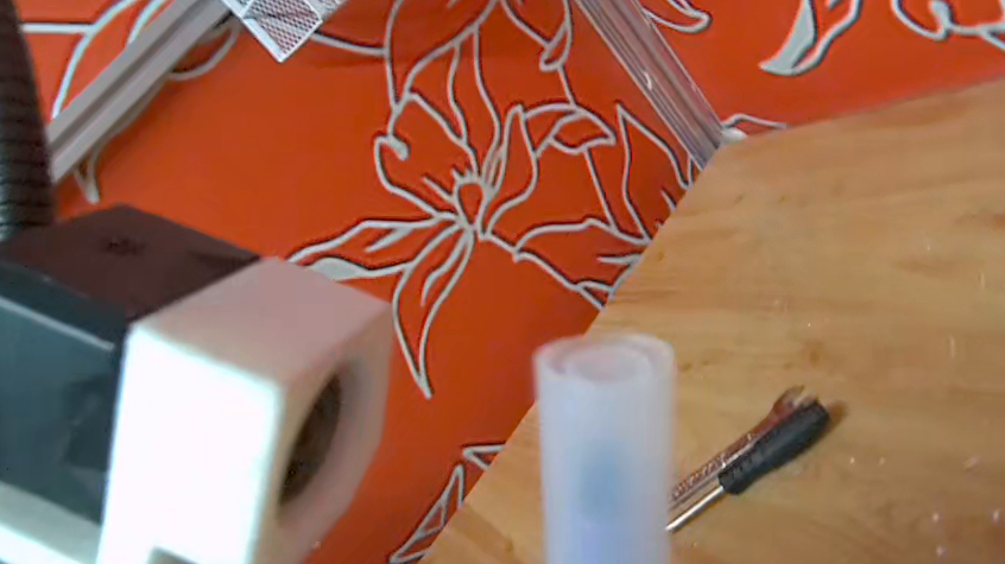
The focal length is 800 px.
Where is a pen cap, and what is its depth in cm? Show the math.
Position in the image: (606, 378)
Endpoints: (544, 507), (668, 507)
Size in the image = 668 - 544 = 124 px
True size ≈ 1.4 cm
Distance = focal length × true size / size in the image = 800 × 1.4 / 124 = 9.0 cm
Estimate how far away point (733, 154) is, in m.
0.812
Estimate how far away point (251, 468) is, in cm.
9.0
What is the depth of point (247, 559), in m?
0.093
